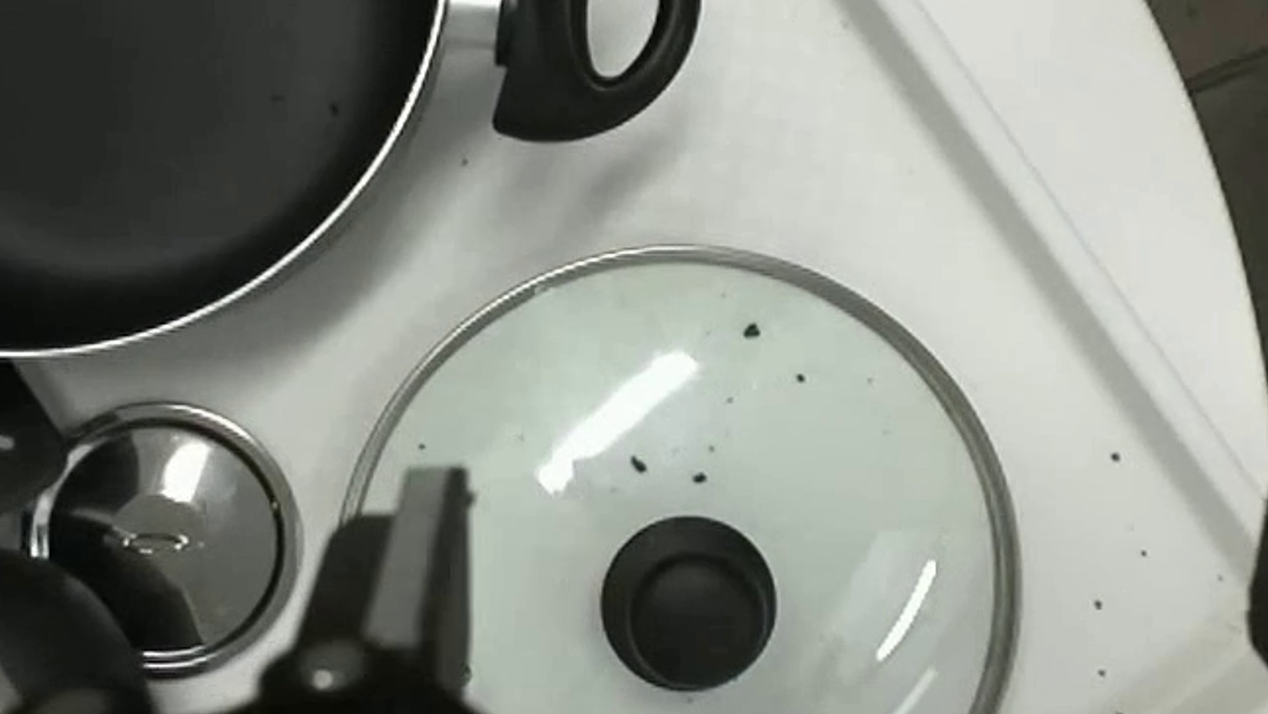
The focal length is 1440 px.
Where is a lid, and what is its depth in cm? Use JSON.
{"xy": [710, 433], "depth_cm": 53.8}
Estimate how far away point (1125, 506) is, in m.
0.54
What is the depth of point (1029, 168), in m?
0.52
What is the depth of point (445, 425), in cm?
53.5
